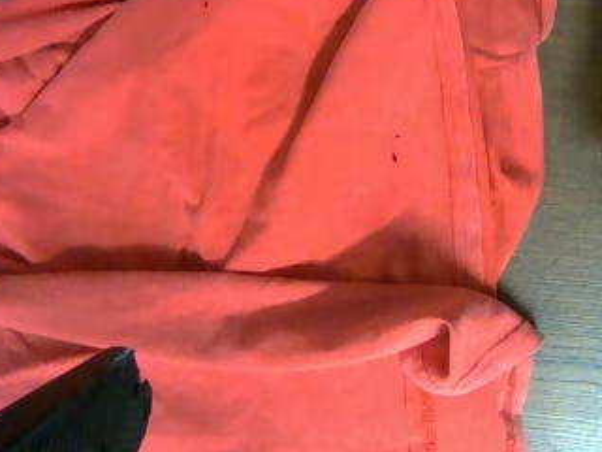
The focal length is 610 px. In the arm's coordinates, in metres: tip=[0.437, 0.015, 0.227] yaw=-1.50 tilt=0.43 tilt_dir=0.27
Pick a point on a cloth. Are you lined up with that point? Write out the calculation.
Cloth: pixel (198, 170)
Going straight down, the gripper lands at: (429, 224)
Error right in the picture ≈ -0.124 m
Error up in the picture ≈ 0.027 m
Picture right, in the arm's axes = (cos(yaw), sin(yaw)) = (cos(-1.50), sin(-1.50)) = (0.071, -0.997)
Picture up, in the arm's axes = (-sin(yaw), cos(yaw)) = (0.997, 0.071)
Move = error right * picture right + error up * picture up = -0.124 * (0.071, -0.997) + 0.027 * (0.997, 0.071) = (0.018, 0.126) m
New position = tip + move = (0.437, 0.015) + (0.018, 0.126) = (0.455, 0.141) m
Length of the move = sqrt(0.018^2 + 0.126^2) = 0.127 m
Lined up (within 0.02 m)? 0.127 >= 0.02, so no
